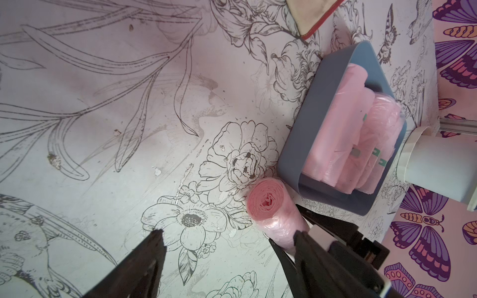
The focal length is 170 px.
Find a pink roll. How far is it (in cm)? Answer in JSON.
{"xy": [272, 209], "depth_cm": 18.0}
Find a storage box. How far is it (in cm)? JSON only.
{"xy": [308, 115], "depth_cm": 20.6}
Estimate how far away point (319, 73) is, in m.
0.214
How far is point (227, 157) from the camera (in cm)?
18.3
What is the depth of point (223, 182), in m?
0.189
